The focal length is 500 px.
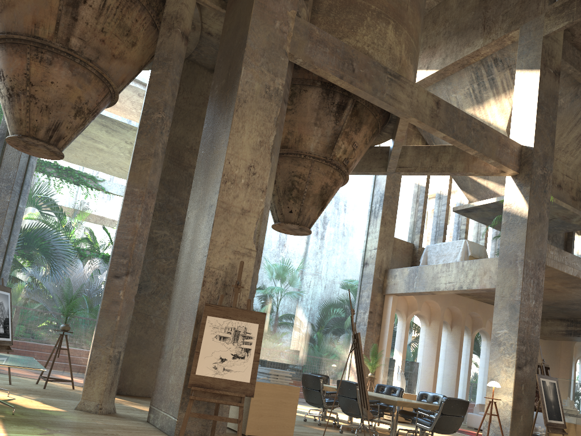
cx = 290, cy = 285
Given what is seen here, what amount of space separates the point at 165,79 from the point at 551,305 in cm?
1252

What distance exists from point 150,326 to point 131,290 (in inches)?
101

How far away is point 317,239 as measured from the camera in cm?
5677

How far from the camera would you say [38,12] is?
688cm

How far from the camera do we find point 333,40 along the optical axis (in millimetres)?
8146

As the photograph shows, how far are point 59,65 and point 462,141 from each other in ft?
23.4

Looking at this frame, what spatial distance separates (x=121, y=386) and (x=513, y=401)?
291 inches

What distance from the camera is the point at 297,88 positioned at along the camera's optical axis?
9030mm

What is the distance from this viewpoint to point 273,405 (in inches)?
263

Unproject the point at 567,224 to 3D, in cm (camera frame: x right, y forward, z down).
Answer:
(800, 1441, -176)

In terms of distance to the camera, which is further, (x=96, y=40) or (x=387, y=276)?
(x=387, y=276)

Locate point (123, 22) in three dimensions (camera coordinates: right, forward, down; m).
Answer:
(-2.49, 7.44, -3.91)

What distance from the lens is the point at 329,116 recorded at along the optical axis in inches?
361

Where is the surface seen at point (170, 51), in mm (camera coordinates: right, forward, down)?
(-1753, 7283, -3417)

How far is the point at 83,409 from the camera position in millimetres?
6510

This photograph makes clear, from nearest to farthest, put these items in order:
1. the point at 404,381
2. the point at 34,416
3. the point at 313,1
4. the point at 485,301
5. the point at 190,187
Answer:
the point at 34,416 < the point at 313,1 < the point at 190,187 < the point at 485,301 < the point at 404,381

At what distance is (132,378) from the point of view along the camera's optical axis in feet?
29.9

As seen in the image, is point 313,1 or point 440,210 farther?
point 440,210

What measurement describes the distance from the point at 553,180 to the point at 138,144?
11854 millimetres

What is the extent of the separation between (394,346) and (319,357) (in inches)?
408

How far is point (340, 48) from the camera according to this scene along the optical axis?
821cm

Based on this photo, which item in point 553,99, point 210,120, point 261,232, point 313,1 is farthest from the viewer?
point 553,99
